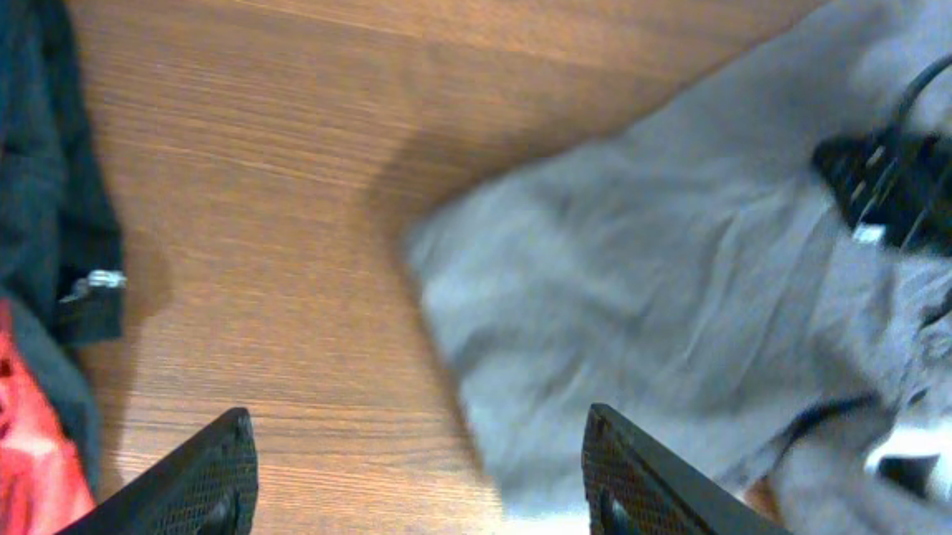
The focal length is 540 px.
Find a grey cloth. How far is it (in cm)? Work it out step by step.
Position in the image: (648, 277)
Opposite edges: (674, 99), (799, 416)
Size in the image = sqrt((799 - 674)^2 + (416 - 99)^2) = 341 px
Physical size: about 23.0 cm
Distance = focal length * physical size / size in the image = 540 * 23.0 / 341 = 36.4 cm
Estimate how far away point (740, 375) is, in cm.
36.1
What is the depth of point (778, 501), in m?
0.36
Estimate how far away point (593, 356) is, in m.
0.35
